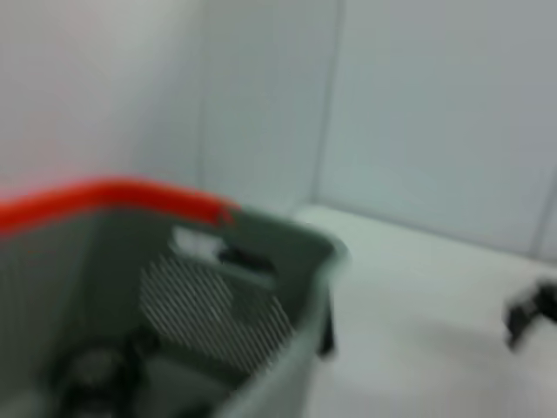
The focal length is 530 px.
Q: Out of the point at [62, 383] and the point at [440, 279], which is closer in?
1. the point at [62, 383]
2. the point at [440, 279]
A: 1
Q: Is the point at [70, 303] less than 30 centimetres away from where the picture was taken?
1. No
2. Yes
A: 1
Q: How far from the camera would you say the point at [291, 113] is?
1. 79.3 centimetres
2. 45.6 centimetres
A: 1
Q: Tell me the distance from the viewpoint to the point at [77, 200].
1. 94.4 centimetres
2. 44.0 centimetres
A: 2
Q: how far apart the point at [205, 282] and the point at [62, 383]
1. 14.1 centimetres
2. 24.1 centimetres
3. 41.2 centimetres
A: 1
